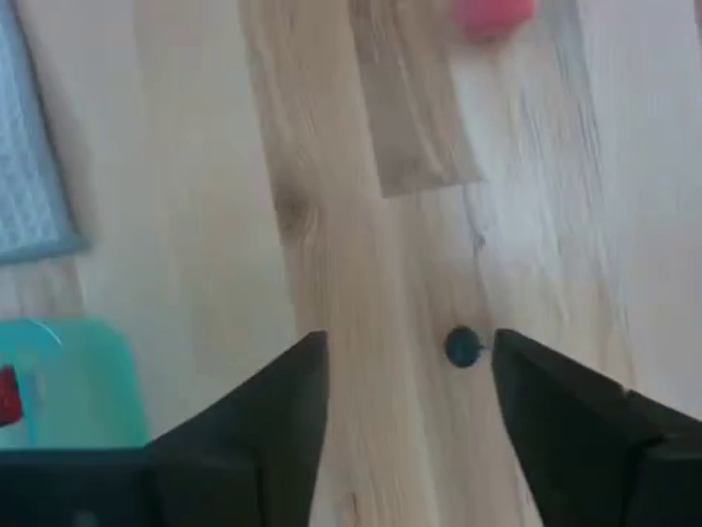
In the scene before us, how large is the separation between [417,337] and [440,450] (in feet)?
0.16

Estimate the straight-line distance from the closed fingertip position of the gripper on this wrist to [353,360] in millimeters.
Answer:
88

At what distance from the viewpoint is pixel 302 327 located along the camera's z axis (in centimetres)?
19.5

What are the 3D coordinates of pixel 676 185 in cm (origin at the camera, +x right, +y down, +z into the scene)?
(12.8, -3.1, 18.1)

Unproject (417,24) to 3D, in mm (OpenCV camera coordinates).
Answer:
(26, -94, 186)

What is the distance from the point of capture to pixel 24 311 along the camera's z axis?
20.4cm

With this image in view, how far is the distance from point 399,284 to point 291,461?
0.12 meters

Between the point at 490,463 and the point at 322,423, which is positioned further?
the point at 490,463

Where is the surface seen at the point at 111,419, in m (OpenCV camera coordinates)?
(-0.101, 0.066, 0.202)

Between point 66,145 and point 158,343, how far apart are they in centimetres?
9.0

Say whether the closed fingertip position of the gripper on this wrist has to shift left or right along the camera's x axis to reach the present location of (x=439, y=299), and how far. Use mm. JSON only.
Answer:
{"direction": "right", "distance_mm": 21}

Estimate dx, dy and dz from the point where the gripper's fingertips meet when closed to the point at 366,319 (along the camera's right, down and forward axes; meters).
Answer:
(-0.008, 0.004, 0.084)

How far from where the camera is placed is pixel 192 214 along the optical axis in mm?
197

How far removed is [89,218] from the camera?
20.0 cm

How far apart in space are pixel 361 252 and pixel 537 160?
78mm

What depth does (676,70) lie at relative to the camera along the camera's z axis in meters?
0.18

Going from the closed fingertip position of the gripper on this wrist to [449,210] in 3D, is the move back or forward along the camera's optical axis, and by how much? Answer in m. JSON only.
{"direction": "forward", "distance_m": 0.079}

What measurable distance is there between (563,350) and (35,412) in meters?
0.22

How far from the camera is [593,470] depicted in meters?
0.07

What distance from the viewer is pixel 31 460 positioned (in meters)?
0.04

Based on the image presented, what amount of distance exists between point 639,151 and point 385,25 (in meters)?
0.11

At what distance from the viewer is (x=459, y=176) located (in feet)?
0.61

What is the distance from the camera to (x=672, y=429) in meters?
0.06

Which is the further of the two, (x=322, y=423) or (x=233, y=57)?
(x=233, y=57)
